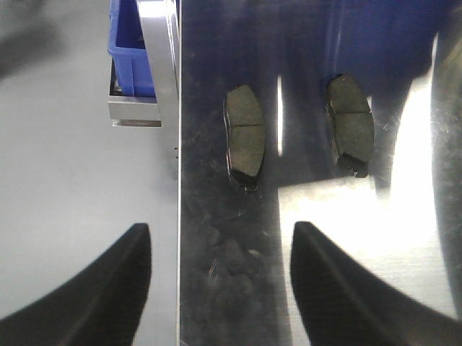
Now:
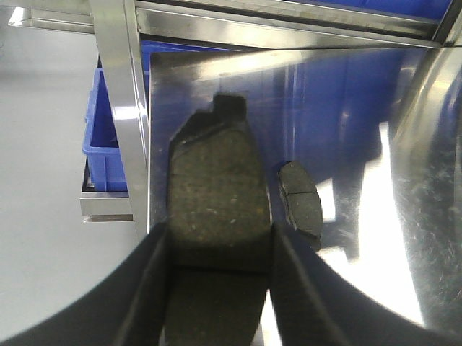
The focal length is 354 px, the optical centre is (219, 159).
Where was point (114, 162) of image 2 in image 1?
[141, 65]
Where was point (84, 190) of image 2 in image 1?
[111, 94]
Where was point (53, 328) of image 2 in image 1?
on the gripper
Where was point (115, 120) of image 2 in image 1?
[142, 17]
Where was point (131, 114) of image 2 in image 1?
[158, 11]
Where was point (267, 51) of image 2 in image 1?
out of view
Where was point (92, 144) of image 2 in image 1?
[117, 44]
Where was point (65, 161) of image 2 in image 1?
[91, 62]
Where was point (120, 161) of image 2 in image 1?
[147, 64]
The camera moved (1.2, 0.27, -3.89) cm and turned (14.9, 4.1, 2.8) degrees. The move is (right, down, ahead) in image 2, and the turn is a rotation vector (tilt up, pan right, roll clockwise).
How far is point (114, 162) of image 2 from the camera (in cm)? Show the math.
Match in image 1: (141, 65)
Lens distortion: small
Without the rotation = (141, 65) rotated by (-14.9, -4.1, -2.8) degrees = (115, 163)
Shift in x = 115 - 114 = 1 px, too small to triangulate
Depth: about 87.5 cm
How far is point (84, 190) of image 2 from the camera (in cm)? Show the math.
Match in image 1: (111, 94)
Lens distortion: small
Without the rotation = (111, 94) rotated by (-14.9, -4.1, -2.8) degrees = (83, 192)
Shift in y = 192 - 190 = 2 px, too small to triangulate
Depth: about 101.5 cm
